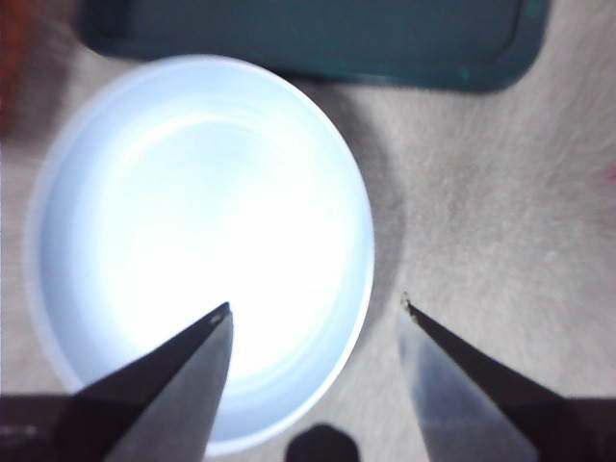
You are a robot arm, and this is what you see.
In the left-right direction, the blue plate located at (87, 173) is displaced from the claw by 14 centimeters to the left.
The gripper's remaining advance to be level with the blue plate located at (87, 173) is 16 centimeters.
